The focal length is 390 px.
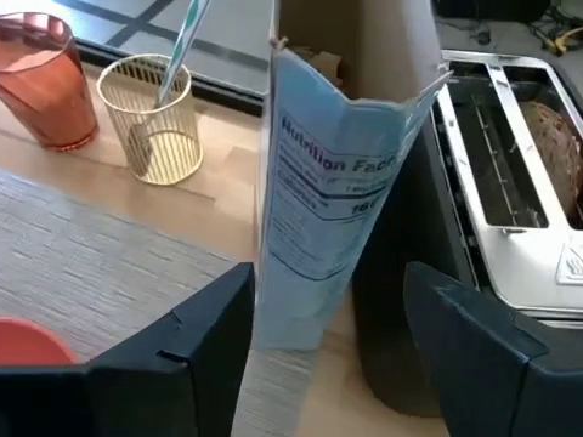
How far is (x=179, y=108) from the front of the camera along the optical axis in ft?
1.166

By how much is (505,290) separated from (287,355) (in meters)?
0.200

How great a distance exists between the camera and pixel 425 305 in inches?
3.66

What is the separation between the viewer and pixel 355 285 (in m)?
0.359

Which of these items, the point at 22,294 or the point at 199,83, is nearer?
the point at 22,294

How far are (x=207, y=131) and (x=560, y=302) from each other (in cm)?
38.4

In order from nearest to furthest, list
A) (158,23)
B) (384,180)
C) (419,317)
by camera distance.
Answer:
(419,317) < (384,180) < (158,23)

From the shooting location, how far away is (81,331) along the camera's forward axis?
1.086 ft

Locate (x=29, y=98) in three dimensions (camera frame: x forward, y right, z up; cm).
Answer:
(36.6, -24.0, 11.0)

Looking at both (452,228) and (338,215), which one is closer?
(338,215)

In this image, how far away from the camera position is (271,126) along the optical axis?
0.124 m

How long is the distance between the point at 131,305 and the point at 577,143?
35.3 centimetres

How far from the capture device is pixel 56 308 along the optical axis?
0.340 m

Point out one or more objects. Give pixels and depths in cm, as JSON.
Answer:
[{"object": "toast slice", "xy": [556, 141], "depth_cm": 23.5}]

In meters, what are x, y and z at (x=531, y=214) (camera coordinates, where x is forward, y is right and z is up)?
(0.210, 0.131, 0.002)

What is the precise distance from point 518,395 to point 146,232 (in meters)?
0.369

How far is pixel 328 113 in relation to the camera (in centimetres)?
10.1

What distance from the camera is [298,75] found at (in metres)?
0.100
